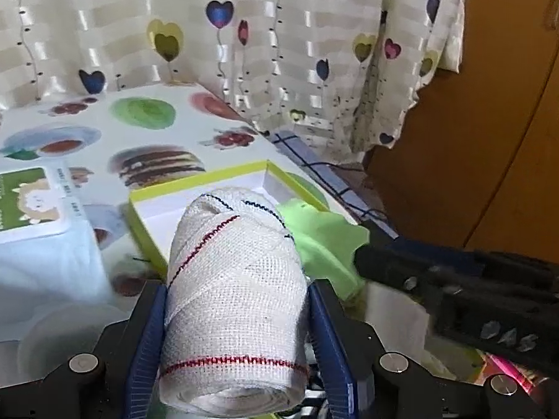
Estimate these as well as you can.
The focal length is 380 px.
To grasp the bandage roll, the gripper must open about 4.2 centimetres.
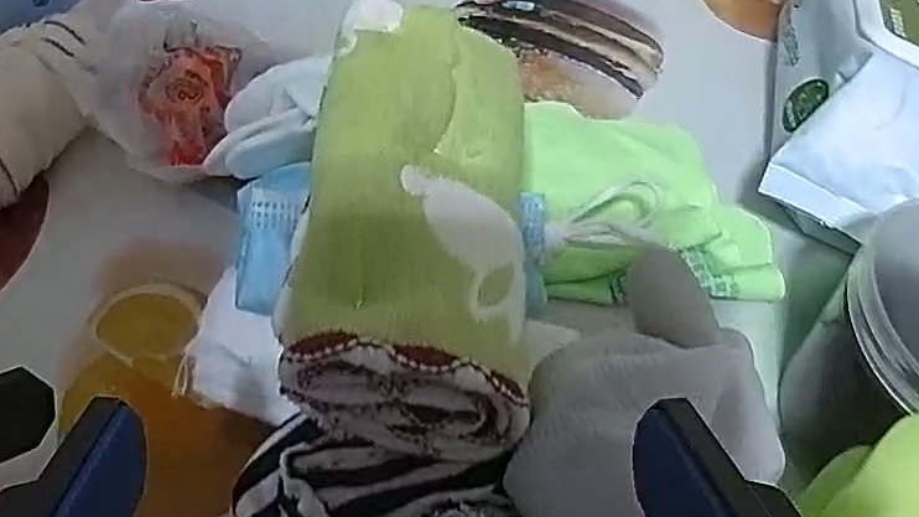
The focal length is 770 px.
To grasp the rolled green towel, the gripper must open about 4.6 centimetres.
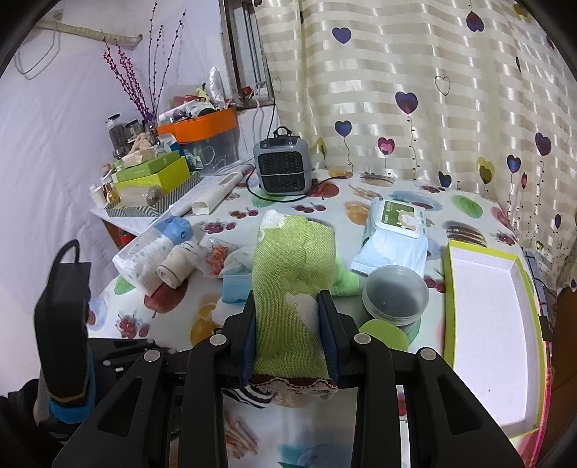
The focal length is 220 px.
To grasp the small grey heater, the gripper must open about 11.6 centimetres.
